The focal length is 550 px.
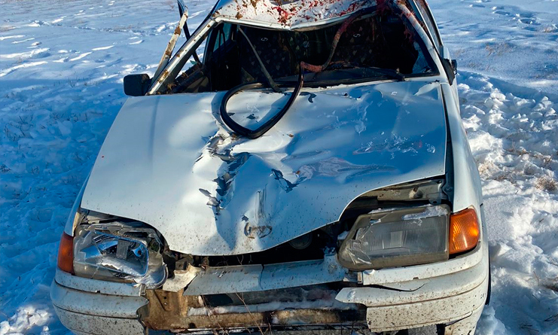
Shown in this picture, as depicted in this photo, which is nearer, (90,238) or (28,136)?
(90,238)

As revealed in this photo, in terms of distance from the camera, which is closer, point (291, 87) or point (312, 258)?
point (312, 258)

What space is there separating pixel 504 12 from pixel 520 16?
692 mm

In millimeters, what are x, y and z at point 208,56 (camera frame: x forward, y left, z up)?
(4235, 537, 851)

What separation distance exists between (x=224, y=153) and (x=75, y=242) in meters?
0.79

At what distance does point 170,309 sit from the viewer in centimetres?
231

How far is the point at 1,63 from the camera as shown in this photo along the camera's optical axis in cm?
897

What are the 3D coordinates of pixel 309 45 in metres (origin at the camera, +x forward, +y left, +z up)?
(4.14, -0.23, 0.92)

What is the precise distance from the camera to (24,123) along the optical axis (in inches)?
239

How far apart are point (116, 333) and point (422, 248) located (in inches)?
51.3

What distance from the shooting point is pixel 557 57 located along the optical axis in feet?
21.7

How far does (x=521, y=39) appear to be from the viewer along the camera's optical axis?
782cm

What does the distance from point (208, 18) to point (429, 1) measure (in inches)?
389

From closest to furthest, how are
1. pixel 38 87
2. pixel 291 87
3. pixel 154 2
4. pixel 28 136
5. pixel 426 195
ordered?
1. pixel 426 195
2. pixel 291 87
3. pixel 28 136
4. pixel 38 87
5. pixel 154 2

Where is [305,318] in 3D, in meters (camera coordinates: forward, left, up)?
(2.26, -0.11, -0.62)

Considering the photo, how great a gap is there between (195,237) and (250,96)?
44.2 inches

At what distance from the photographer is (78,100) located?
6693 mm

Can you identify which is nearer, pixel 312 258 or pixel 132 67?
pixel 312 258

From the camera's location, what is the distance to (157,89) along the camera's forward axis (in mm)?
3461

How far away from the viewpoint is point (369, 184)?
7.35 ft

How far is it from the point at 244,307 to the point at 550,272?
67.5 inches

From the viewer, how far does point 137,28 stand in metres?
11.7

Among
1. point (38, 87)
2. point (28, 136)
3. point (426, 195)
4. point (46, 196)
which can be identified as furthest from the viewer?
point (38, 87)
